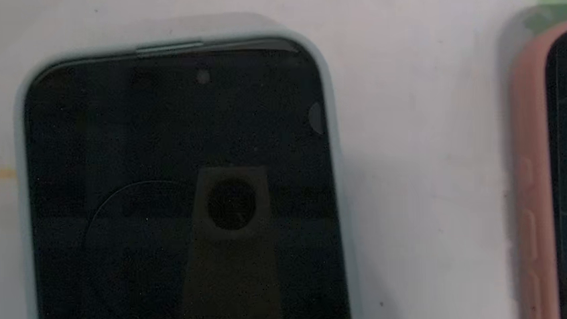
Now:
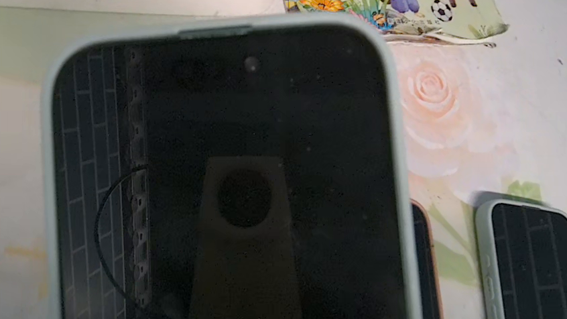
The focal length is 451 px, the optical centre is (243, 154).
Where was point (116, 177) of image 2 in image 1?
moved
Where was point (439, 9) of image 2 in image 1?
out of view
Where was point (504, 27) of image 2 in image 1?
out of view
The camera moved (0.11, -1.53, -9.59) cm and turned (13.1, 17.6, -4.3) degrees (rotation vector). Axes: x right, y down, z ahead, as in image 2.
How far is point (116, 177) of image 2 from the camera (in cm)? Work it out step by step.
Match in image 1: it moved, so can't triangulate
Estimated depth ≈ 8.6 cm
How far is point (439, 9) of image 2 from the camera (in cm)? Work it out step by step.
Match in image 1: out of view, so can't triangulate
Estimated depth ≈ 31.2 cm
